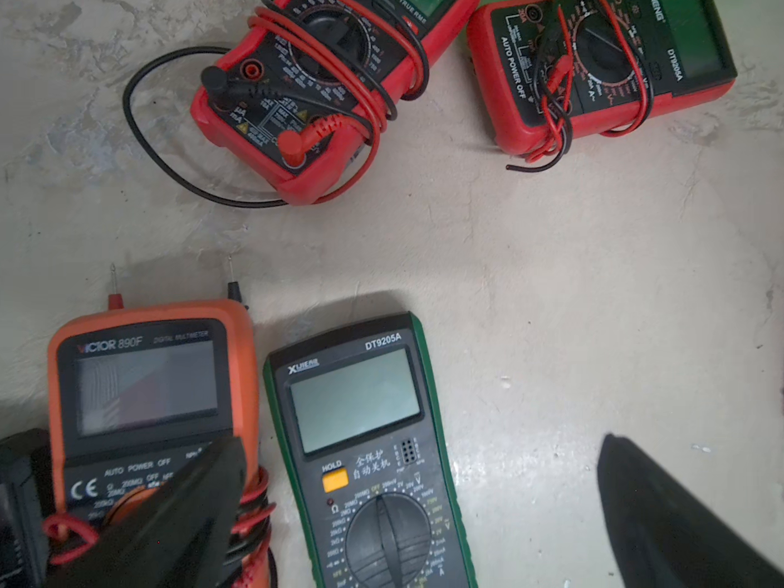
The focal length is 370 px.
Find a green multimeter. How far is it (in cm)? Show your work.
Position in the image: (349, 385)
Opposite edges: (291, 481), (445, 448)
Size in pixels = √((445 − 291)² + (481 − 448)²) = 157 px
Real size ≈ 7.9 cm
Depth = focal length × real size ÷ size in pixels = 370 × 7.9 ÷ 157 = 18.6 cm
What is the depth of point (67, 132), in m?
0.205
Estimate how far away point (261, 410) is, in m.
0.209
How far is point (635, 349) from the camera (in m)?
0.253
